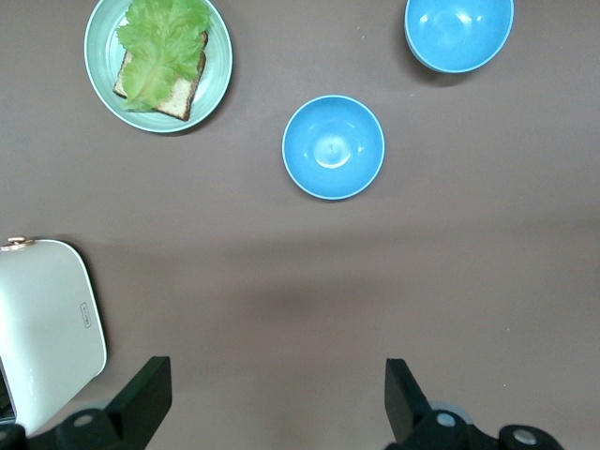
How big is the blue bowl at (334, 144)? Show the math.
True size: about 13.6 cm
Opposite edges: (333, 95), (333, 199)
Size in the image = 199 - 95 = 104 px
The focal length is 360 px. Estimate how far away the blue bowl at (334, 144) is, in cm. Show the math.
Distance from the camera = focal length * true size / size in the image = 360 * 13.6 / 104 = 47.1 cm
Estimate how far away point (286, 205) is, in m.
0.537
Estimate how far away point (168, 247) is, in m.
0.551
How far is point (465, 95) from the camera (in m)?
0.506
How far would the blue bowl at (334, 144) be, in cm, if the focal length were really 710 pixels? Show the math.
Distance from the camera = focal length * true size / size in the image = 710 * 13.6 / 104 = 92.8 cm
